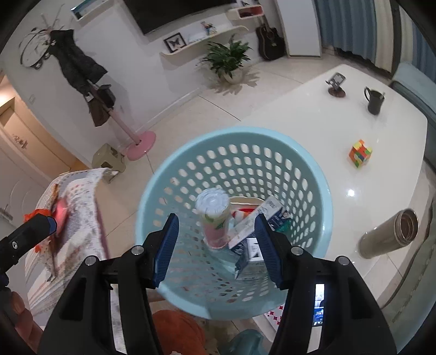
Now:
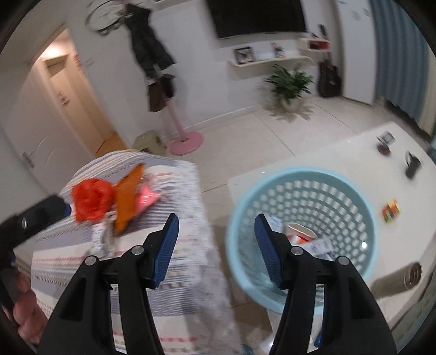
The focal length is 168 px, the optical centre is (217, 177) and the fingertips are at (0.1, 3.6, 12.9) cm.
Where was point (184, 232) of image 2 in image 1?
[81, 236]
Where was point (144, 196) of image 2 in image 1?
[59, 213]
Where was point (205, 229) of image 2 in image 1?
[95, 231]
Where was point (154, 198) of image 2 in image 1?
[65, 213]
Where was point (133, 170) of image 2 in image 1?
[54, 192]
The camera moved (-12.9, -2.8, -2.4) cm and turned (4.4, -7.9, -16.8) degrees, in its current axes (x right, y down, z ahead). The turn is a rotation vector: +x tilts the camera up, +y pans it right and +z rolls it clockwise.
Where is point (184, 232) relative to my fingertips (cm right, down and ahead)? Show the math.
Same point in image 1: (81, 236)
Lens distortion: too large to triangulate
Depth ≈ 20.0 cm
Right of the camera ≈ -4.1 cm
Down from the camera ≈ 6.9 cm
Offset = (right, down, depth) - fingertips = (-4.1, 6.9, 20.0) - (0.1, 3.6, 12.9) = (-4.2, 3.3, 7.1) cm
Would closing now pinch that exact spot? no
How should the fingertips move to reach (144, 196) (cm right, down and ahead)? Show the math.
Same point in image 1: (59, 213)
Lens distortion: too large to triangulate
Depth ≈ 22.3 cm
Right of the camera ≈ -10.3 cm
Down from the camera ≈ 2.7 cm
Offset = (right, down, depth) - fingertips = (-10.3, 2.7, 22.3) - (0.1, 3.6, 12.9) = (-10.4, -0.9, 9.4) cm
Would closing now pinch that exact spot? no
